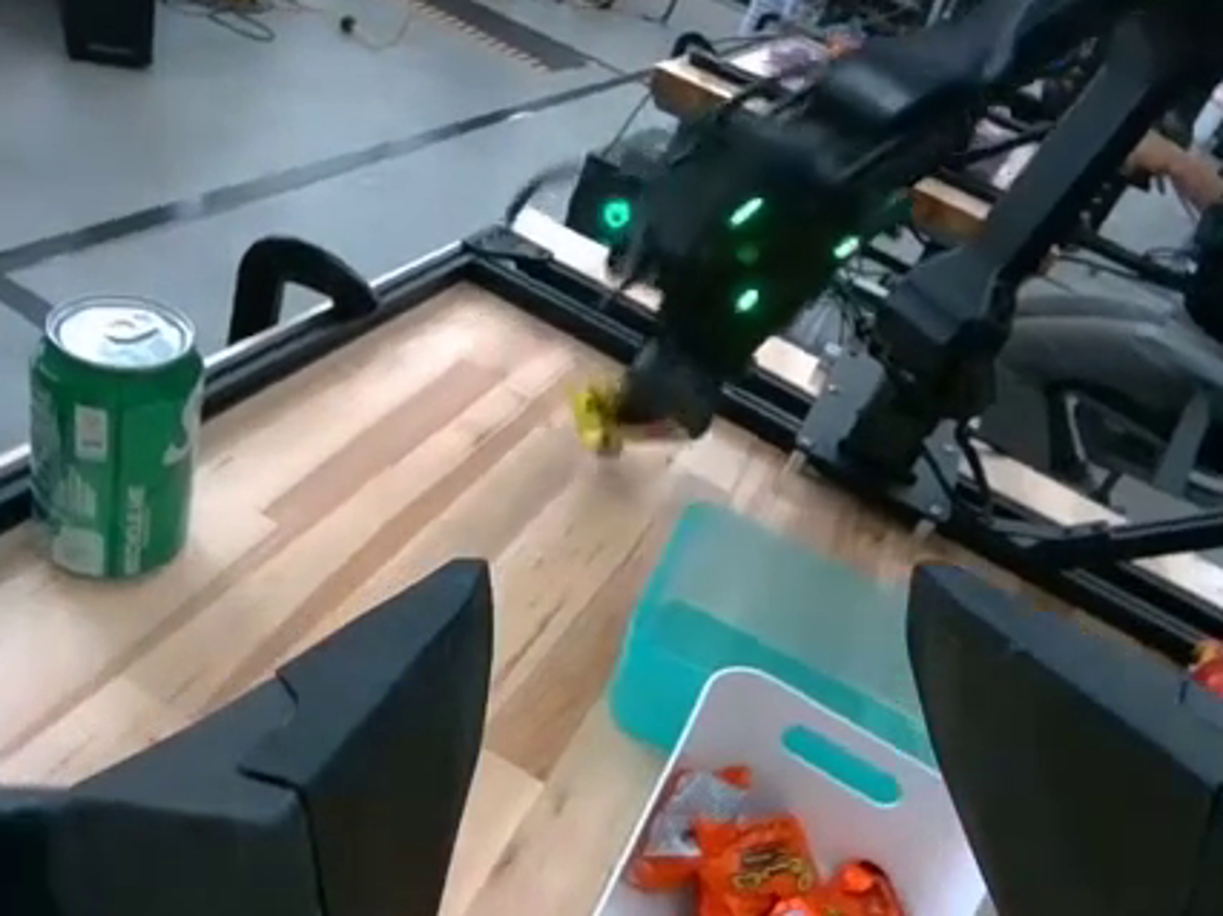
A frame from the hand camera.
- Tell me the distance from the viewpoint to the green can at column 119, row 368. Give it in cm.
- Somewhere near 36.3 cm.
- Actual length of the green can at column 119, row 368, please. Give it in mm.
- Roughly 126 mm at its longest.
